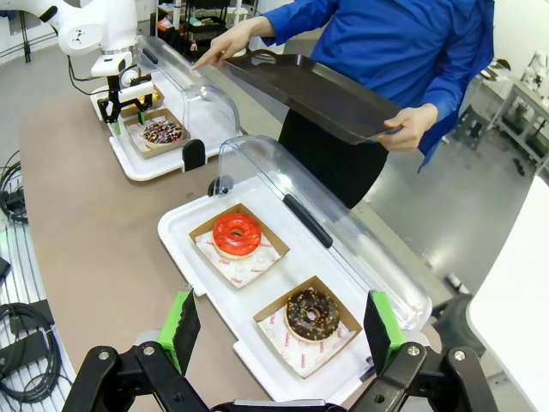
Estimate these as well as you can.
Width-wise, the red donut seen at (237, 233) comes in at 8.8 centimeters.
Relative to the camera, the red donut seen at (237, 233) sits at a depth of 57.0 centimeters.
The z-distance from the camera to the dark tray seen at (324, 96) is 63.9 centimeters.
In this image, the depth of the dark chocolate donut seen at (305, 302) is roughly 50.6 centimeters.
